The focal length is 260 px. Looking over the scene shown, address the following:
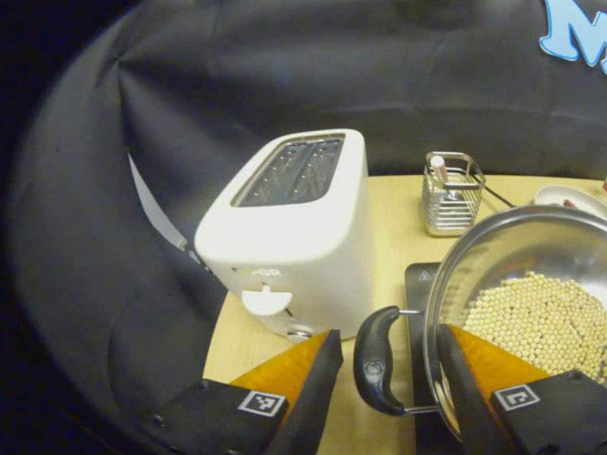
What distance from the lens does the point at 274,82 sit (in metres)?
0.416

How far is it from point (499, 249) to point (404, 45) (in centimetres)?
41.2

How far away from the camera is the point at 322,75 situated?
1.273 feet

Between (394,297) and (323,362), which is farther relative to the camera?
(394,297)

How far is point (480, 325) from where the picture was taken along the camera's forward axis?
0.549 feet

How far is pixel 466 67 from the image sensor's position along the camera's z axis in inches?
11.61

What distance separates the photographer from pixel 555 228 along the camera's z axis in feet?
0.505

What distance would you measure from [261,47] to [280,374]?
533 millimetres

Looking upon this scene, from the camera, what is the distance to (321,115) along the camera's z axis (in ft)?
1.482

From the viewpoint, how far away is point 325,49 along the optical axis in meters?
0.346

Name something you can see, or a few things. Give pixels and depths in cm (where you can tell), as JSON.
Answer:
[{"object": "black induction cooktop", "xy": [419, 285], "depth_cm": 26.4}, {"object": "white toaster", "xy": [294, 228], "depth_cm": 20.4}, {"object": "wire caddy", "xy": [451, 194]}, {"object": "steel pot", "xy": [561, 245], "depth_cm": 15.4}]

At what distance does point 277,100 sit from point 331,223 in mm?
383

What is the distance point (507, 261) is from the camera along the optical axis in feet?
0.598

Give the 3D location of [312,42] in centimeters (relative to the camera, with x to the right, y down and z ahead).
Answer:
(-2.0, -37.1, 33.8)

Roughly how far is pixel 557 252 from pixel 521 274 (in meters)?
0.052

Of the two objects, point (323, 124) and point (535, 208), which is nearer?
point (535, 208)

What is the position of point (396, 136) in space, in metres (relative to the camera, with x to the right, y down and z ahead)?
(0.176, -0.211, 0.449)

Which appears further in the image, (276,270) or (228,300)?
(228,300)
